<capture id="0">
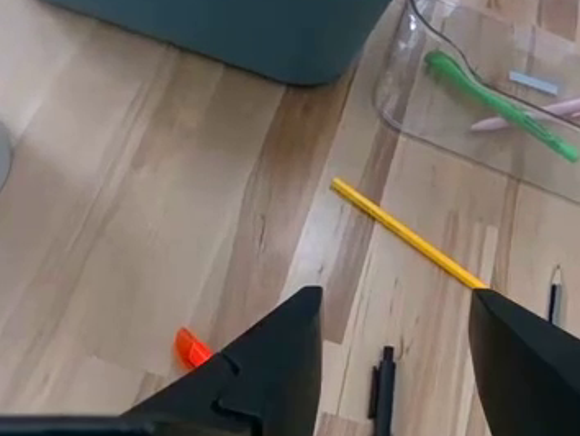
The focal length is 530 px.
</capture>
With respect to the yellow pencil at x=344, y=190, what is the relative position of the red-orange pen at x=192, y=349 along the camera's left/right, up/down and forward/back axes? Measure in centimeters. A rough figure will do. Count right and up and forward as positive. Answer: -8, -9, -6
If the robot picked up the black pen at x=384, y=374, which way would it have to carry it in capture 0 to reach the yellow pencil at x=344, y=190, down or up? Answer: up
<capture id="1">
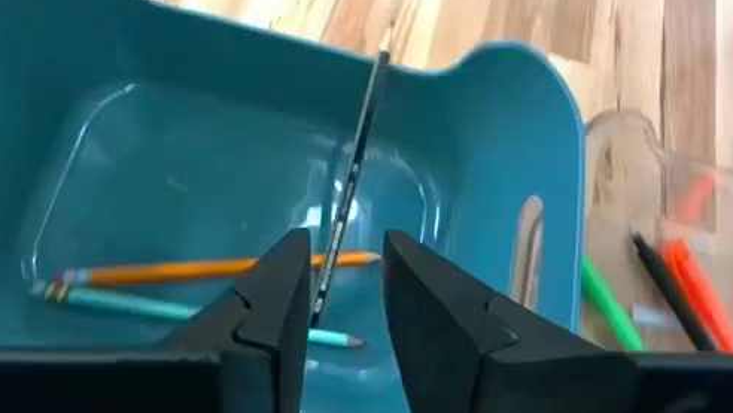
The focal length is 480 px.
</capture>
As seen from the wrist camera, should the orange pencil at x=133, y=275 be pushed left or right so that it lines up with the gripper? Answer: right
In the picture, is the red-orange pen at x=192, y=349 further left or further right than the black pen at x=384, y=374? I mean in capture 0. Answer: left
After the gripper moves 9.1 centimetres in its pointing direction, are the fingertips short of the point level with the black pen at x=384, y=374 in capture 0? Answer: yes
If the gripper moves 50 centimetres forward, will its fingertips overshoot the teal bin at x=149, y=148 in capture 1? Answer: yes
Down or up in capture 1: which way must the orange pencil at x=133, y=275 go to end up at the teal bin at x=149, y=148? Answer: up
